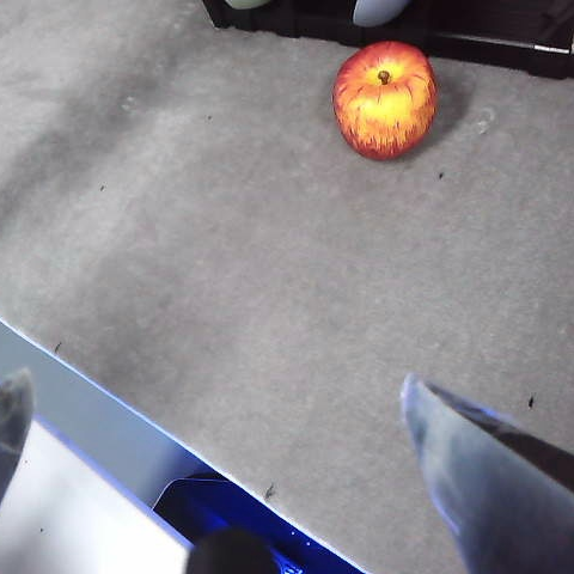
- Q: in the tool frame, how should the end effector translate to align with the apple @ (384, 92)?
- Move the gripper 10.6 cm to the right and 6.2 cm up.
- Measured only along the gripper's pointing direction, how far away from the fingertips is the apple @ (384, 92)?
- Roughly 25.9 cm ahead of the tips.
